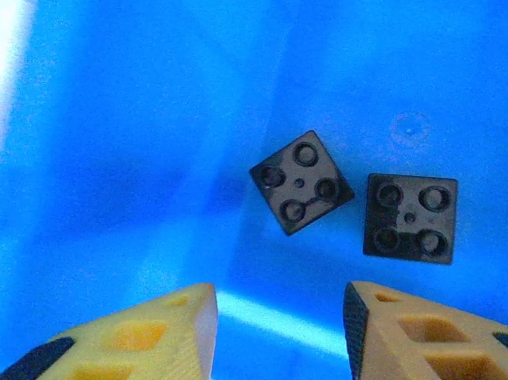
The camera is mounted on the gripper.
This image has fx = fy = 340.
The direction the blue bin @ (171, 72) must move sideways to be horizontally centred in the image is right.
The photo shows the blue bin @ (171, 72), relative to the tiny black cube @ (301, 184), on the left.
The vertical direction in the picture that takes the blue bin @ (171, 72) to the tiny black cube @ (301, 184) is down.
